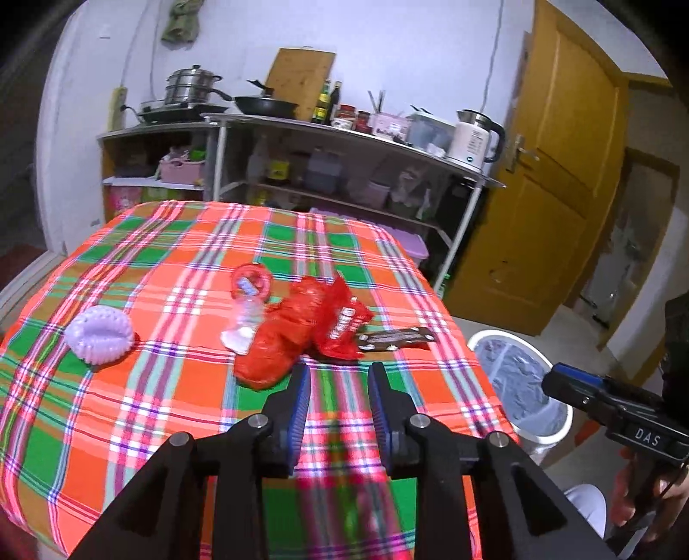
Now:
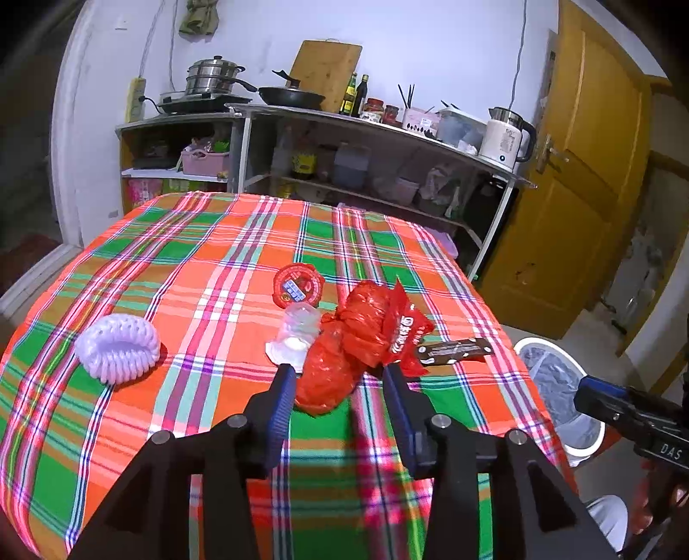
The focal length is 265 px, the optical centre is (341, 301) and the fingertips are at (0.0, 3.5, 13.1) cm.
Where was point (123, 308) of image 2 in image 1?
[105, 304]
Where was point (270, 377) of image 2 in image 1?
[223, 359]
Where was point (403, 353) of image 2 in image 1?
[341, 339]
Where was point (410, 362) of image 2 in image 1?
[348, 348]
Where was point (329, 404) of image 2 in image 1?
[269, 380]
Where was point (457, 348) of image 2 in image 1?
[397, 336]
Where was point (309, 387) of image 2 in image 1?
[252, 366]
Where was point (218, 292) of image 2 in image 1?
[185, 290]
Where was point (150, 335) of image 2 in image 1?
[127, 323]
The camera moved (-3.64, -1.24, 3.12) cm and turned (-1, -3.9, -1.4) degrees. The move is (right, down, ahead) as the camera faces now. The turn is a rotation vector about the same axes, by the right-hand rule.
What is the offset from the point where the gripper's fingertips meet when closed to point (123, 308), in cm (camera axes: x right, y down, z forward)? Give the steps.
Match in image 1: (105, 304)
Lens distortion: too large to triangulate
Depth ≈ 19.3 cm
Right of the camera ≈ -21.1 cm
Down from the camera ≈ 0.7 cm
Offset = (right, down, depth) − fingertips = (-21.1, 0.7, 19.3) − (0.0, 3.5, 13.1) = (-21.1, -2.8, 6.2) cm
Between the fingers? no
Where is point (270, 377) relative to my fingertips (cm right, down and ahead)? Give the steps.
Match in image 1: (223, 359)
Lens distortion: too large to triangulate
Depth ≈ 18.8 cm
Right of the camera ≈ -5.3 cm
Down from the camera ≈ 5.7 cm
Offset = (right, down, depth) − fingertips = (-5.3, 5.7, 18.8) − (0.0, 3.5, 13.1) = (-5.3, 2.2, 5.7) cm
Between the fingers? no
